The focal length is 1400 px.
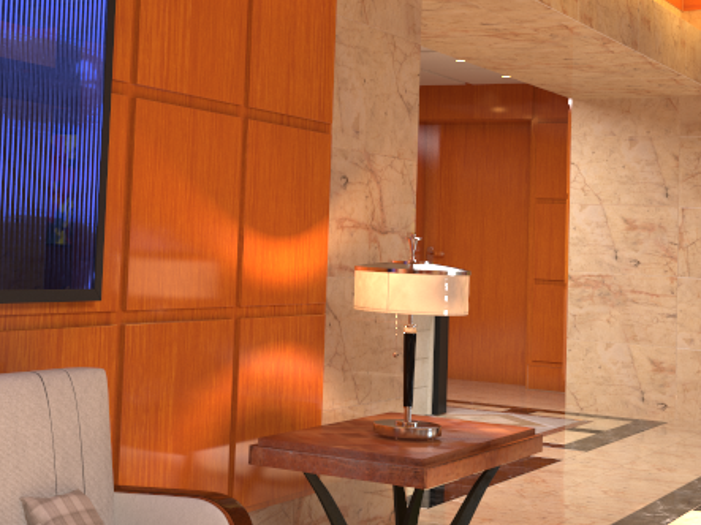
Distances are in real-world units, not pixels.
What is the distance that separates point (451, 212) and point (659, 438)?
459 centimetres

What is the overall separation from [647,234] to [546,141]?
209cm

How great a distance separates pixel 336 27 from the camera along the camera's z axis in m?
6.39

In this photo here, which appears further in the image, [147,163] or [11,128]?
[147,163]

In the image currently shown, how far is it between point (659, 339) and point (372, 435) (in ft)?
23.6

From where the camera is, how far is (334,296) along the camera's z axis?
21.2 ft

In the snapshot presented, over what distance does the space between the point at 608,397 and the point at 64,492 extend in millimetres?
9051

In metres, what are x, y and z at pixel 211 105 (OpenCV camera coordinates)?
(-0.54, -0.61, 5.39)

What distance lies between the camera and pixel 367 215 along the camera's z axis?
22.2 ft

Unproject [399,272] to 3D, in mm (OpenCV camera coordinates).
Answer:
(184, 36, 5450)

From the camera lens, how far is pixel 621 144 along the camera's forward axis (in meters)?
12.6

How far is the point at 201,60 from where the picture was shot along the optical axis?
5.27 m

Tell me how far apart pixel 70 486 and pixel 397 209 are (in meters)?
3.27

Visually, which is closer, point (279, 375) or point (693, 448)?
point (279, 375)

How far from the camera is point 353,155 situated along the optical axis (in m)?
6.60

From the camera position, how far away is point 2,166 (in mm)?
4171

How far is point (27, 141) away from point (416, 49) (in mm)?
3318

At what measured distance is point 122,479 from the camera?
4.93 m

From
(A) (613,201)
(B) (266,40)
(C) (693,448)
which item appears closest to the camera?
(B) (266,40)

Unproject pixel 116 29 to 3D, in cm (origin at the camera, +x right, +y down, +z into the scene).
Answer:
(-81, -80, 476)

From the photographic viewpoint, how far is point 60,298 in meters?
4.46

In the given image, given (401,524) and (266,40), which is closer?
(266,40)

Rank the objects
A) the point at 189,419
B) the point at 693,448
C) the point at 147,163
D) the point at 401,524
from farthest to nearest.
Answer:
the point at 693,448 > the point at 401,524 > the point at 189,419 > the point at 147,163
